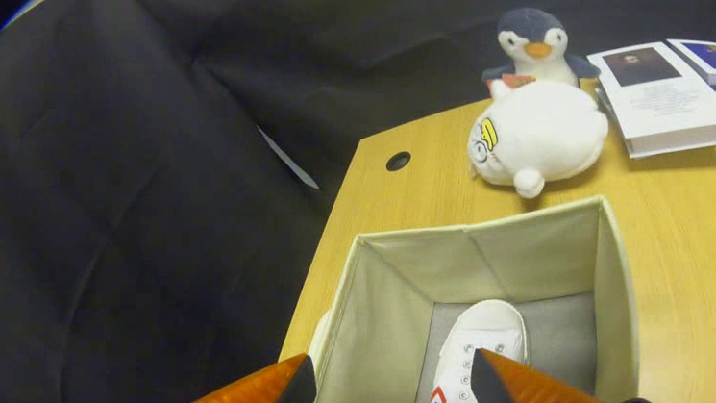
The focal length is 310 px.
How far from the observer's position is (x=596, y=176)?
0.33m

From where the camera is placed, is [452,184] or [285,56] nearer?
[452,184]

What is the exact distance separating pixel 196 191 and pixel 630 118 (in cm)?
90.2

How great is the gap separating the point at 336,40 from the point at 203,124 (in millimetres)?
430

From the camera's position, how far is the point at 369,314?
24.4 centimetres

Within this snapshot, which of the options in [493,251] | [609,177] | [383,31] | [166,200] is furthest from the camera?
[166,200]

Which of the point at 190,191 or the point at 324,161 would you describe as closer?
the point at 190,191

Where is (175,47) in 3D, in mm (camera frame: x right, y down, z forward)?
(-534, -523, 690)

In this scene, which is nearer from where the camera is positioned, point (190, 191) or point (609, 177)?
point (609, 177)

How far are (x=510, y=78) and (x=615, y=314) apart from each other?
0.38m

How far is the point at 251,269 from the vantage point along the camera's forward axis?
0.85 metres

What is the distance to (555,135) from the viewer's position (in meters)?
0.31

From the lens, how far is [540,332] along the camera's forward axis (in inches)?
9.58

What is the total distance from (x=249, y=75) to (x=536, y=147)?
0.77 m

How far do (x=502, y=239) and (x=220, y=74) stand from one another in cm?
90.9

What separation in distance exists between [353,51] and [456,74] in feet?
0.80

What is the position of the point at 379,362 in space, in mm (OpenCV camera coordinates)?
(15, 158, 240)

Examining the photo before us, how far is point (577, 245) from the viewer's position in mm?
185

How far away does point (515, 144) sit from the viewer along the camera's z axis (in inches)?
13.55

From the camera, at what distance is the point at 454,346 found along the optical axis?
25.8 cm

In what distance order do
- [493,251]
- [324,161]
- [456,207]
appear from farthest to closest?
[324,161] → [456,207] → [493,251]

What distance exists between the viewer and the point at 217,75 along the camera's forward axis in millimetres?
800

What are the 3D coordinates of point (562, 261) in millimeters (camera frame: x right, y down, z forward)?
(158, 49, 204)
